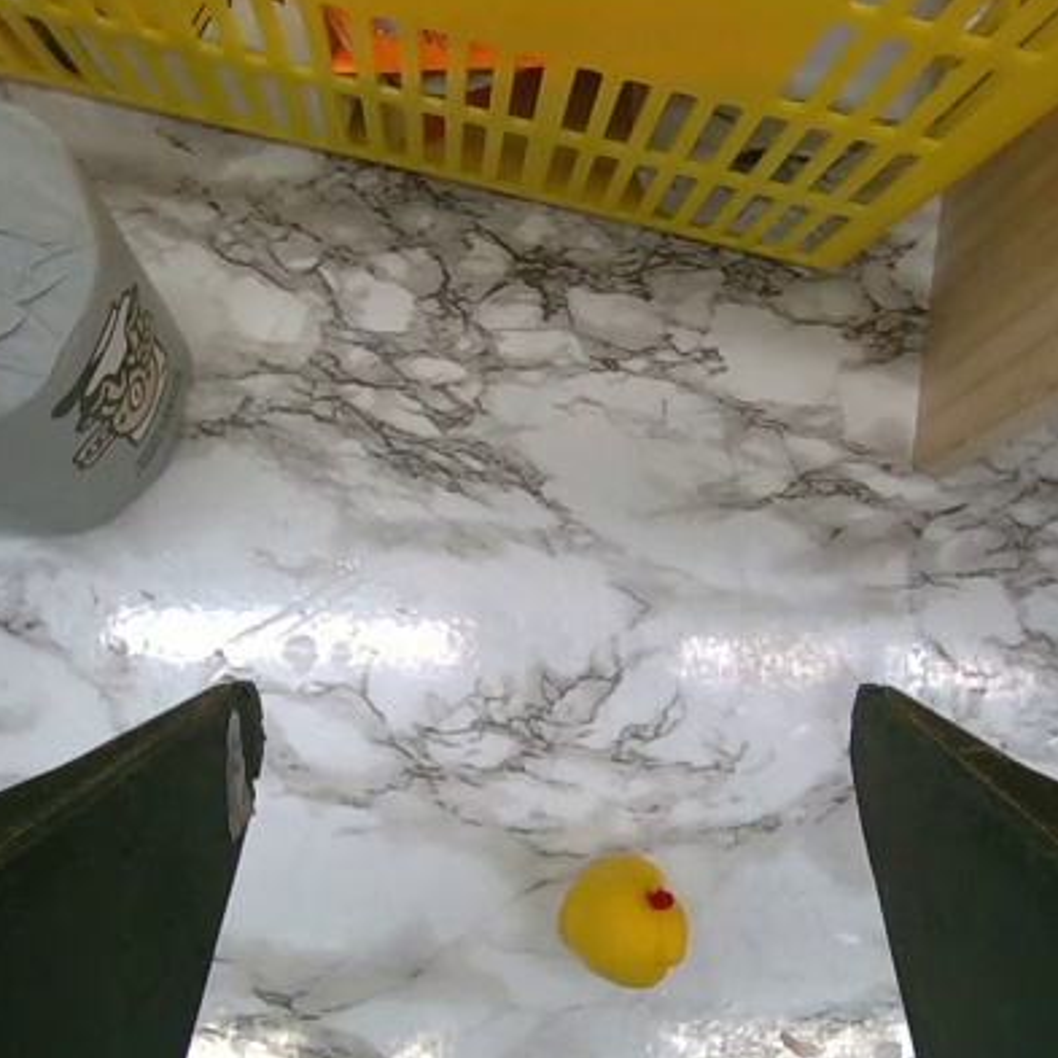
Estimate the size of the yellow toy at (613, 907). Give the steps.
Physical size ≈ 4.4 cm
Opposite edges: (582, 876), (671, 966)
Apparent size = √((671 − 582)² + (966 − 876)²) = 127 px
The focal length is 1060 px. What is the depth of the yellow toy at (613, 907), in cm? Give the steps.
Depth = focal length × physical size / apparent size = 1060 × 4.4 / 127 = 36.7 cm
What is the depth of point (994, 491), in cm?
43.8
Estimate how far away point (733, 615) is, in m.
0.41
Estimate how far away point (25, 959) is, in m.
0.09
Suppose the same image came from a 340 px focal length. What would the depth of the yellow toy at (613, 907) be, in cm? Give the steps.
Depth = focal length × physical size / apparent size = 340 × 4.4 / 127 = 11.8 cm
